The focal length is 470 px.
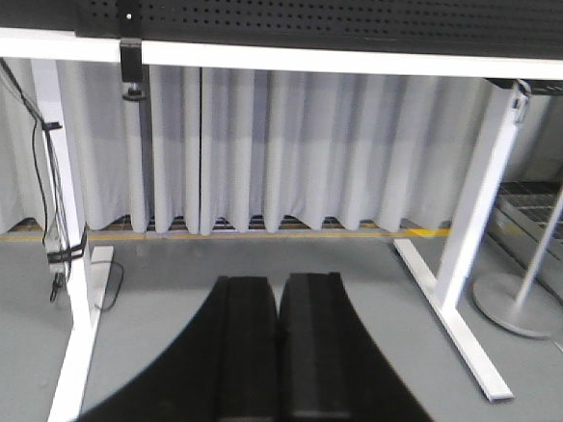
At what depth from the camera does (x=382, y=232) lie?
5.955 ft

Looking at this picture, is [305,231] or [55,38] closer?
[55,38]

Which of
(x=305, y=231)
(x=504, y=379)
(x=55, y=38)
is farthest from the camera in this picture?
(x=305, y=231)

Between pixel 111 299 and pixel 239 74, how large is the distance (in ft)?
2.494

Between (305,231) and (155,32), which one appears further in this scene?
(305,231)

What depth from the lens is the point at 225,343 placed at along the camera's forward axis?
89 millimetres

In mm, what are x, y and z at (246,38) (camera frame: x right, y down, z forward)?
(-54, -265, 717)

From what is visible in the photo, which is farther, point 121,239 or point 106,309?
point 121,239

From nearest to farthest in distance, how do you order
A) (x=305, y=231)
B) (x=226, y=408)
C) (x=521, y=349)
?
(x=226, y=408) → (x=521, y=349) → (x=305, y=231)

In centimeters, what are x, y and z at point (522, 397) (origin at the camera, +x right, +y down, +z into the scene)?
(61.6, 47.5, 125.5)

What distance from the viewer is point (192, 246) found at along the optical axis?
1.650 m

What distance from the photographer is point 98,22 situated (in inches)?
26.27

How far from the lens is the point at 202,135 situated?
147.5cm

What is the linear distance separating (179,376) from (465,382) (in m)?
1.363

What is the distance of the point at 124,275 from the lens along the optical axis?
1.499 m

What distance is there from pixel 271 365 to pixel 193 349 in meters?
0.014

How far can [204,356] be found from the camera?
0.085 metres

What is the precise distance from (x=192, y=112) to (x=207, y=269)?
50.8 centimetres

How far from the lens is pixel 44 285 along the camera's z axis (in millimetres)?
1425

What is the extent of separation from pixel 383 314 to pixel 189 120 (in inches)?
32.89

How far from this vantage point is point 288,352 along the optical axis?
0.292ft

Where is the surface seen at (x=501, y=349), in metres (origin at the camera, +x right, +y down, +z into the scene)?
(0.626, 0.392, 1.392)

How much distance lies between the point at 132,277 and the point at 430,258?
3.386 ft
